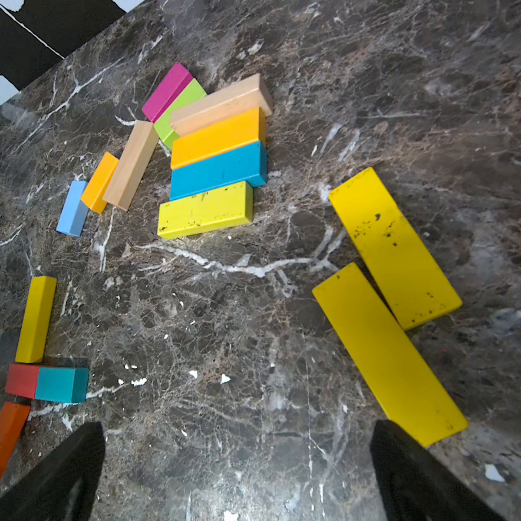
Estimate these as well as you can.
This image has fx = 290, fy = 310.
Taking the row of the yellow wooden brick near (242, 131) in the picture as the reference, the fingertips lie below it.
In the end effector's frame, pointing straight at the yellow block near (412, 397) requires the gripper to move down.
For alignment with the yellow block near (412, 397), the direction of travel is right.
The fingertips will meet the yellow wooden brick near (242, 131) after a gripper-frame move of 1 centimetre to the right, 7 centimetres up and 20 centimetres forward.
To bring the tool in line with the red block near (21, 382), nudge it left.
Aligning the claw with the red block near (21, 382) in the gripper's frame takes 23 centimetres left and 15 centimetres down.
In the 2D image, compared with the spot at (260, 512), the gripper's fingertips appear higher.
